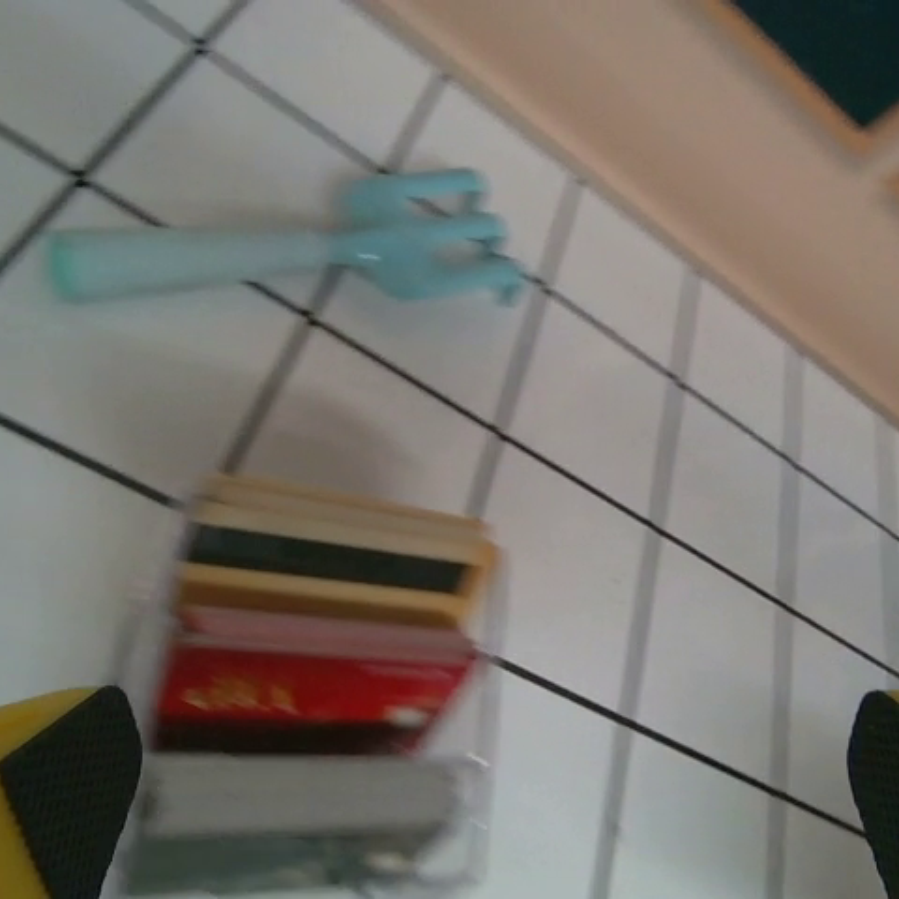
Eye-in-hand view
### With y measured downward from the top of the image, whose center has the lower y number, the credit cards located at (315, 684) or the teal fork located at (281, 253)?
The teal fork

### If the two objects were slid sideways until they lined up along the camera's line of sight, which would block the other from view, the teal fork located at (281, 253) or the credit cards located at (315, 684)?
The credit cards

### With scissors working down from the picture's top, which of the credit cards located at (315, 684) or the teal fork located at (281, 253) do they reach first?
The teal fork

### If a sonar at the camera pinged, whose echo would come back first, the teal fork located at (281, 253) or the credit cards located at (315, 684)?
The credit cards

